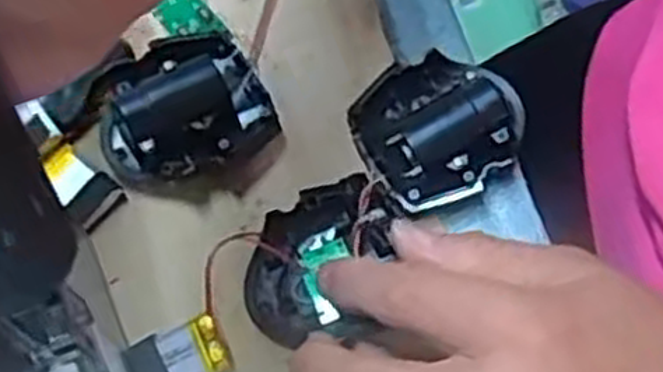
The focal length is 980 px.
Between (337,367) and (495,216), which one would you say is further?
(495,216)

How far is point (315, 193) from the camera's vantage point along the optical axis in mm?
340

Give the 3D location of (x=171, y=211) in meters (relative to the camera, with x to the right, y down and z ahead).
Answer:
(-0.057, 0.010, 0.361)

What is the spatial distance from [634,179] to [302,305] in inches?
6.86

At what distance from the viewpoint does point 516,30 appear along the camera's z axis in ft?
3.937

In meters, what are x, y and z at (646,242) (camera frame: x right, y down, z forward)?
(0.135, 0.024, 0.409)

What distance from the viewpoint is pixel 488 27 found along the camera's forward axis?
3.930ft

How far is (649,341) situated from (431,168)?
9.8 centimetres

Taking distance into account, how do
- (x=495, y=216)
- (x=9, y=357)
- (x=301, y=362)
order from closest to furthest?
(x=9, y=357) → (x=301, y=362) → (x=495, y=216)

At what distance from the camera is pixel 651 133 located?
42.1cm

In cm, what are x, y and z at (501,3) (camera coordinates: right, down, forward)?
(20.8, -22.3, 119.7)

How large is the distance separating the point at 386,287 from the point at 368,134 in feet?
0.235

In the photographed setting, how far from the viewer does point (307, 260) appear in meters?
0.340

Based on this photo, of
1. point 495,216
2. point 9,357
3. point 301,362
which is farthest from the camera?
point 495,216

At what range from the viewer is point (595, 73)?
49.8 centimetres

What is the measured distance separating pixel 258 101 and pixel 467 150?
80 mm

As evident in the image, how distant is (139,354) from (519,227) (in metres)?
0.138

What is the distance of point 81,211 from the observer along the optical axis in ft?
1.155

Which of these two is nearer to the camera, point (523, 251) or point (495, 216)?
point (523, 251)

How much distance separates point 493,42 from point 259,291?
907 millimetres

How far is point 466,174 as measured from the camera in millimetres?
337

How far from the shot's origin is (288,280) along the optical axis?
0.339 metres
